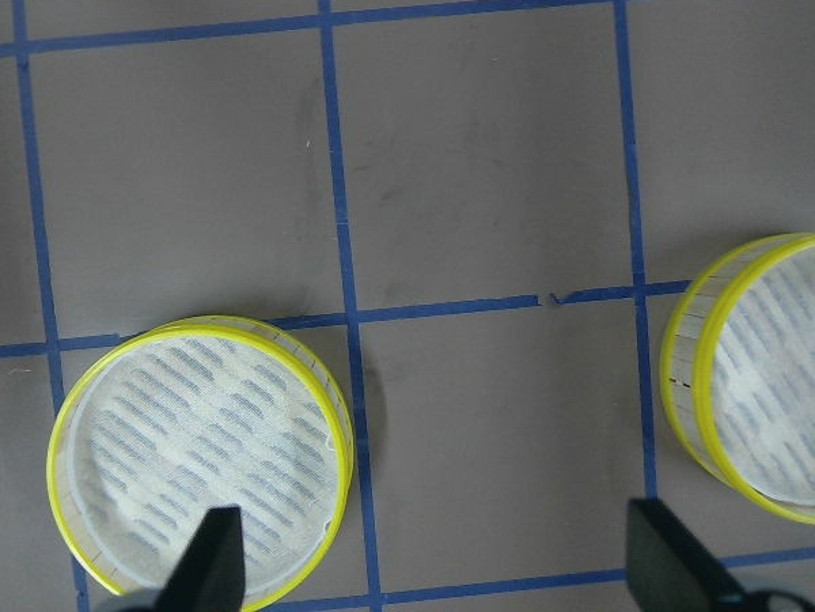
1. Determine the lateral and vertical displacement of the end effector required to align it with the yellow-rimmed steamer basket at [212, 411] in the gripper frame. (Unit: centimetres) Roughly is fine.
Left 15 centimetres / down 7 centimetres.
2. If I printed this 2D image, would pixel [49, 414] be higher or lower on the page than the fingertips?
Higher.
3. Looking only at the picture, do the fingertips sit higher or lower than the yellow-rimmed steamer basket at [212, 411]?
Lower.
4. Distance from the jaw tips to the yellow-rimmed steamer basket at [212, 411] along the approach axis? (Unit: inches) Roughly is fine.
13 inches.
